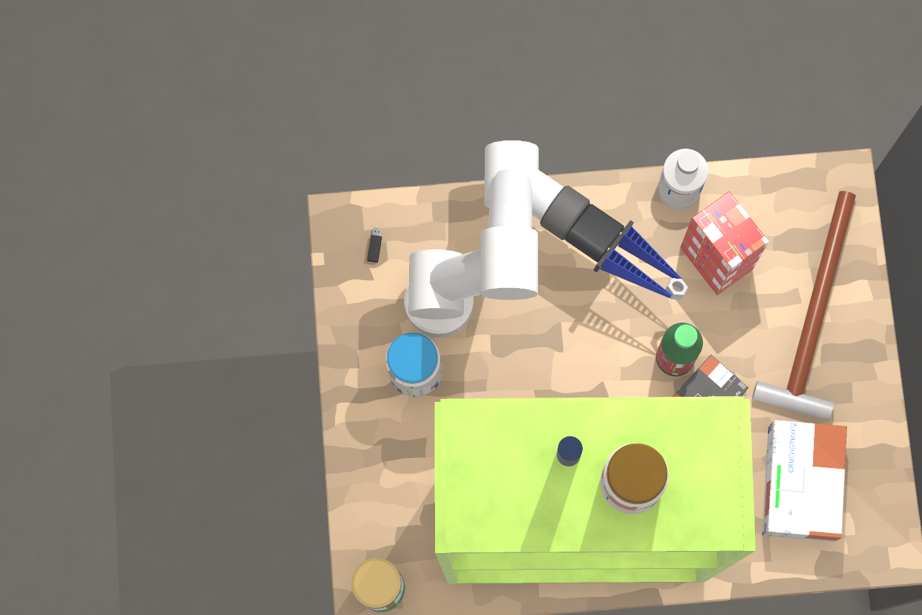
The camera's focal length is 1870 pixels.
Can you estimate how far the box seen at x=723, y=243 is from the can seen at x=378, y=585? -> 0.65 m
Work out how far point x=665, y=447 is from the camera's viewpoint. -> 2.10 m
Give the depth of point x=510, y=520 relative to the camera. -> 2.08 m
